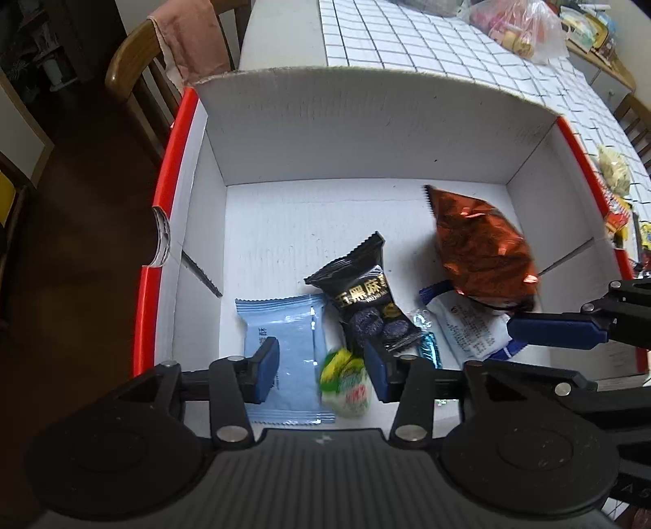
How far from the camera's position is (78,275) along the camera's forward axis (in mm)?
951

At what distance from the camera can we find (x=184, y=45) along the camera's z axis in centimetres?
44.9

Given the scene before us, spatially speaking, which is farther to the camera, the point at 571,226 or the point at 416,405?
the point at 571,226

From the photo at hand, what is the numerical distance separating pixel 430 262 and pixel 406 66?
0.289 metres

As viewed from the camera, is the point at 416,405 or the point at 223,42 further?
the point at 223,42

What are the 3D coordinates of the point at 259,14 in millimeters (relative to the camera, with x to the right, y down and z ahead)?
(-111, -455, 388)

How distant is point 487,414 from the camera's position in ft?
0.201

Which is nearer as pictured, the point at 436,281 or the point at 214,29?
the point at 436,281

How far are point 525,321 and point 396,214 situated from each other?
0.452 feet

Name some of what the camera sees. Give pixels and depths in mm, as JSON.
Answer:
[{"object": "box", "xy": [366, 121], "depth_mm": 194}]

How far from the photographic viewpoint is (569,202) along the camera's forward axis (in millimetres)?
174

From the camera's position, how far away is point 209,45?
19.29 inches

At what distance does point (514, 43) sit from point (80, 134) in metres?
2.068

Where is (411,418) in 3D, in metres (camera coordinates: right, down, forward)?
(0.022, 0.036, 0.066)

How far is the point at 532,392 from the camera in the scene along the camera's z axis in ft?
0.214

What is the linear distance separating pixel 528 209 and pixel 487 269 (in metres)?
0.141

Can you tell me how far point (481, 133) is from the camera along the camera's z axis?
19.8cm

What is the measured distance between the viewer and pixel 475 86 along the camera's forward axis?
160mm
